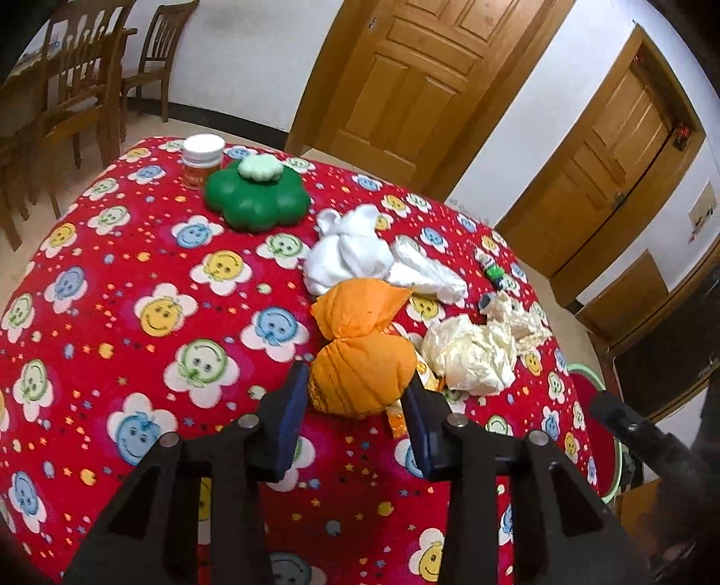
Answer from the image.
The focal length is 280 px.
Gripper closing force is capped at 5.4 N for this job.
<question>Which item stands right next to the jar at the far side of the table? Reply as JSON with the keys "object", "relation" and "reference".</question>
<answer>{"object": "green lobed container", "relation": "next to", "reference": "jar"}</answer>
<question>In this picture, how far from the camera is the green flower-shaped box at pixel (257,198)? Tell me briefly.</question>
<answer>Somewhere near 19.8cm.</answer>
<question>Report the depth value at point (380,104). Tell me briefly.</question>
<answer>131.7cm.</answer>
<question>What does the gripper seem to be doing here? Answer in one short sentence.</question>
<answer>It seems to be picking up or moving a crumpled orange item.</answer>
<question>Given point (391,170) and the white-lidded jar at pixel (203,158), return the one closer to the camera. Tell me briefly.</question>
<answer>Closer: the white-lidded jar at pixel (203,158)</answer>
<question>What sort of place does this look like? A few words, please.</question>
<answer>A room in a home</answer>
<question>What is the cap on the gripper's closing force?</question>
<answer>5.4 N</answer>
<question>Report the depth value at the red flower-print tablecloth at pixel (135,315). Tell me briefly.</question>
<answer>Roughly 12.7cm.</answer>
